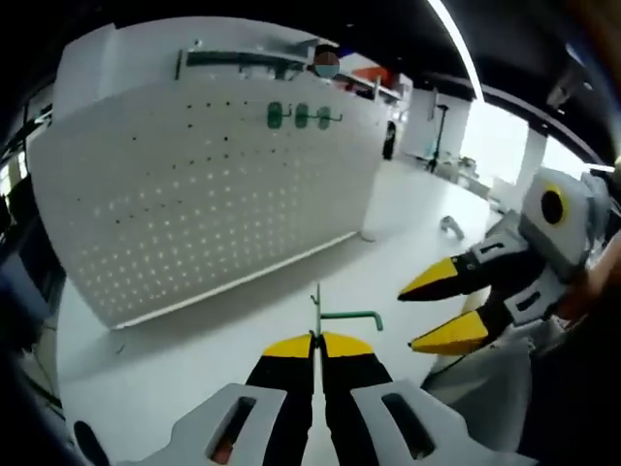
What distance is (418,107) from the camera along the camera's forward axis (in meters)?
3.82

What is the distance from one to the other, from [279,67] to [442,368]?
3.32 metres

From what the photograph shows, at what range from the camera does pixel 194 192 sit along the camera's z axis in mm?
255

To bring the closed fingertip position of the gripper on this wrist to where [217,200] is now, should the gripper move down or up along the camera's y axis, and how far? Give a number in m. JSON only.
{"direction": "up", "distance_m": 0.106}

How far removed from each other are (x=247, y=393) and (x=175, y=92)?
0.29 m

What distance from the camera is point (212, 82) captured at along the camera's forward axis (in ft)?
0.60

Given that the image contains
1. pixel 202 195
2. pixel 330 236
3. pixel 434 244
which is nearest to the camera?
pixel 202 195

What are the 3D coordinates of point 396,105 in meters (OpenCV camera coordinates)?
(1.816, -2.894, 3.584)

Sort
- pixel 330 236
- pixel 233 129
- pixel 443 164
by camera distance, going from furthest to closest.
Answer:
pixel 443 164
pixel 330 236
pixel 233 129

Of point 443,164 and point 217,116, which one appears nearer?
point 217,116

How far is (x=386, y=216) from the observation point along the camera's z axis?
2.403ft

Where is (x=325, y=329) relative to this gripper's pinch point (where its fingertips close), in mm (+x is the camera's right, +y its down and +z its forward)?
(24, 112, 213)

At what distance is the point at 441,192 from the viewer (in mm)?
1171

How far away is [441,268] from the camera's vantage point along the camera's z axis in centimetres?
12.8

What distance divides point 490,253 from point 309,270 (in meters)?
0.38

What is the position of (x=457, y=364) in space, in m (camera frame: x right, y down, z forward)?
(0.270, 0.238, 0.260)

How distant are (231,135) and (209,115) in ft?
0.15

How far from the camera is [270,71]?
84.22 inches

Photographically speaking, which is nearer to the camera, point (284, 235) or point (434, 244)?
point (284, 235)

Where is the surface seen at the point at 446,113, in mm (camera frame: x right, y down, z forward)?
(3211, -2993, 3519)

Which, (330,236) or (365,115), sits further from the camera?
(330,236)

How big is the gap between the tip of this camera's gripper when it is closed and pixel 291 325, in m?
0.24

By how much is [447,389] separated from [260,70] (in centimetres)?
326.4

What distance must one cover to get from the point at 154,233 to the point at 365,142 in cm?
45.8

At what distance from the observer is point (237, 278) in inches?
15.46

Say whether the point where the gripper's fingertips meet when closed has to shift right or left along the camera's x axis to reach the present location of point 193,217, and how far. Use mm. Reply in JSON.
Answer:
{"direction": "left", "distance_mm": 177}

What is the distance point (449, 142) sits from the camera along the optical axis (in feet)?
12.18
